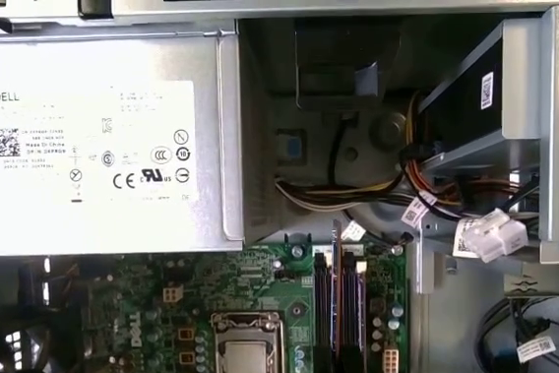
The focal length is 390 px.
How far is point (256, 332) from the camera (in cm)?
28.5
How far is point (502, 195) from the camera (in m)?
0.277
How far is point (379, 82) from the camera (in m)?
0.138
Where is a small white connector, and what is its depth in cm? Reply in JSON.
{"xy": [494, 236], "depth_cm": 16.5}
